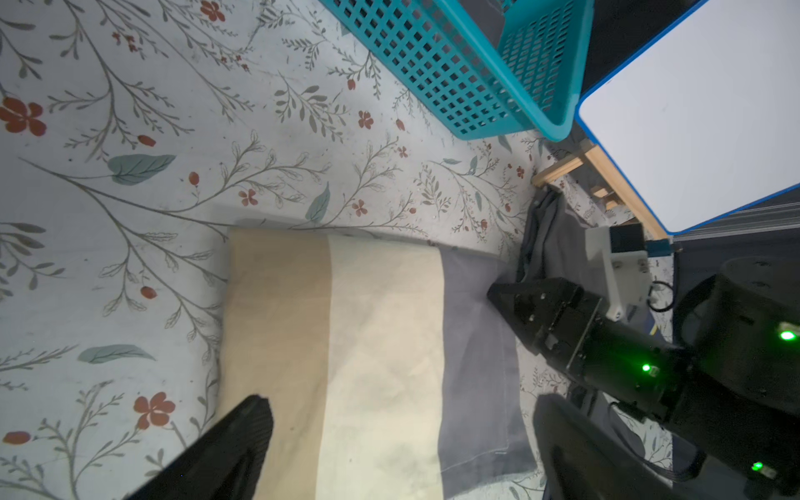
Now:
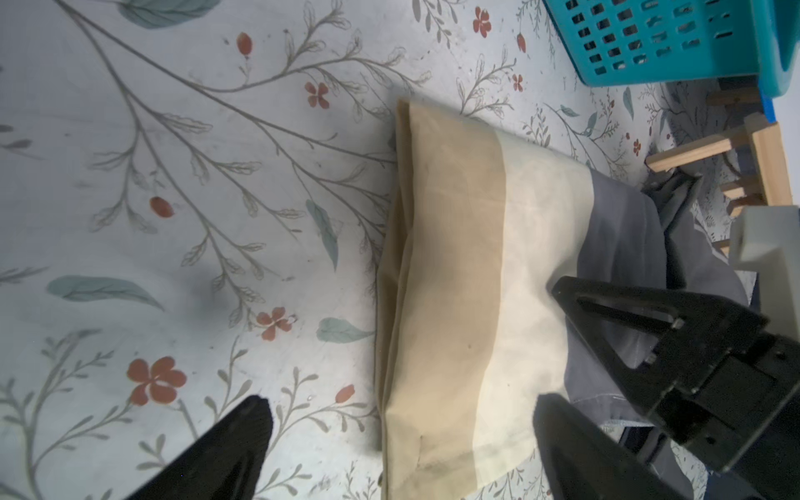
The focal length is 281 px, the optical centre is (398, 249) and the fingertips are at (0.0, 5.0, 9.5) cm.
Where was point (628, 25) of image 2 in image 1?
[465, 105]
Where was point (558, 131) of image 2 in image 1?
[445, 177]
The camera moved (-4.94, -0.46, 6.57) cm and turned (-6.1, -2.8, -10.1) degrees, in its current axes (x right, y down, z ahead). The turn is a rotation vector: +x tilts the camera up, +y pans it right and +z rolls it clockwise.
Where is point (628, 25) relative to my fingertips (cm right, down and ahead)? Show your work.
Same point in image 1: (465, 105)
Lens distortion: small
Corrected for the turn = (465, 105) rotated by (6.1, 2.8, 10.1) degrees = (513, 79)
Disparity in x = 513 - 628 = -115 px
Pixels from centre = 513 - 398 = 115 px
Depth = (focal length * move right - pixels from centre * move ahead) / disparity = (281 * (-4.94) - 115 * 6.57) / (-115) = (-1388.14 - 755.55) / (-115) = -2143.69 / (-115) = 18.6 cm
Right of the camera ≈ 15.3 cm
Down from the camera ≈ -13.9 cm
From the fingertips = (right, down, depth) - fingertips = (15.3, -13.9, 18.6) - (0.0, 5.0, 9.5) = (15.3, -18.9, 9.1) cm
If I closed now, would that point be between the fingertips? no
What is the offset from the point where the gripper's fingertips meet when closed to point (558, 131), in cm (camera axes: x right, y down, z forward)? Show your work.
Same point in image 1: (445, 177)
Lens distortion: small
Corrected for the turn = (445, 177) rotated by (6.1, 2.8, 10.1) degrees = (476, 154)
Disparity in x = 476 - 558 = -82 px
Pixels from centre = 476 - 398 = 78 px
Depth = (focal length * move right - pixels from centre * move ahead) / disparity = (281 * (-4.94) - 78 * 6.57) / (-82) = (-1388.14 - 512.46) / (-82) = -1900.6 / (-82) = 23.2 cm
Right of the camera ≈ 13.3 cm
Down from the camera ≈ -9.1 cm
From the fingertips = (right, down, depth) - fingertips = (13.3, -9.1, 23.2) - (0.0, 5.0, 9.5) = (13.3, -14.1, 13.7) cm
If I closed now, would that point be between the fingertips? no
